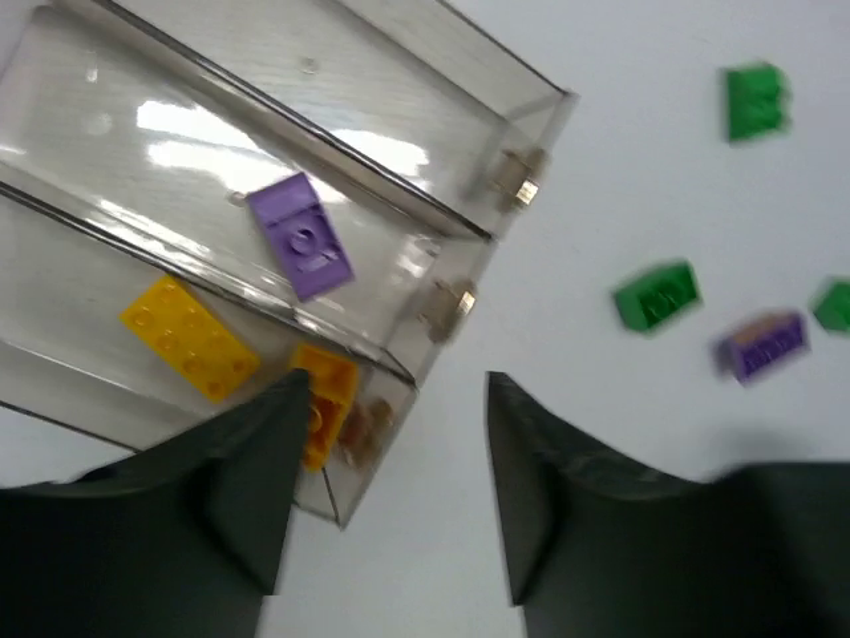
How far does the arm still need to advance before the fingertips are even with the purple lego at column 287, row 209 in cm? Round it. 13 cm
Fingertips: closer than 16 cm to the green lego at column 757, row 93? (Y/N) N
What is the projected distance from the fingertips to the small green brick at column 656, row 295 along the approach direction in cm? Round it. 15 cm
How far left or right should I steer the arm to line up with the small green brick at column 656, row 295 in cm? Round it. 16 cm to the right
